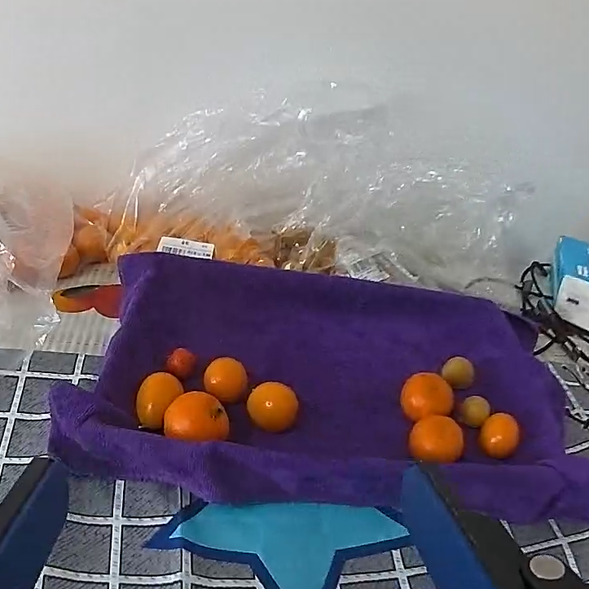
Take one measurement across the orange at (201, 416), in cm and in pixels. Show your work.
Physical span: about 3.9 cm
Edges: (164, 416), (227, 416)
Apparent span = 227 - 164 = 63 px
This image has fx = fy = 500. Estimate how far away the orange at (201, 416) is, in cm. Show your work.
Distance from the camera = focal length * physical span / apparent span = 500 * 3.9 / 63 = 31.0 cm
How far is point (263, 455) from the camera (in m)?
0.287
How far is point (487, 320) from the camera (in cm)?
42.8
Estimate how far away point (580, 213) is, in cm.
57.7
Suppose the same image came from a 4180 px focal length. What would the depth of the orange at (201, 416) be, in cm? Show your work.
Distance from the camera = focal length * physical span / apparent span = 4180 * 3.9 / 63 = 258.8 cm
